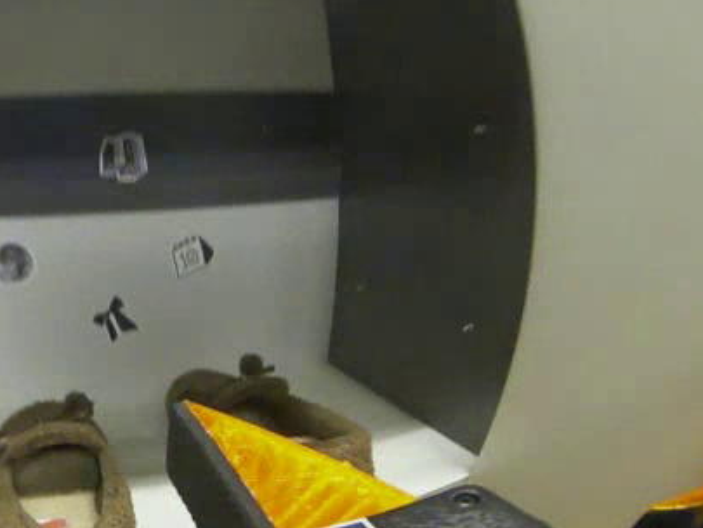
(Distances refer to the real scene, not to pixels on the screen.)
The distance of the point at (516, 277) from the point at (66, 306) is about 37 cm.
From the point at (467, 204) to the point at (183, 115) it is 26 cm.
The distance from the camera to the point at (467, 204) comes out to 42 cm.
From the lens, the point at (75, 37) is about 39 cm away.
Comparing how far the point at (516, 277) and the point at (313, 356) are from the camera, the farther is the point at (313, 356).
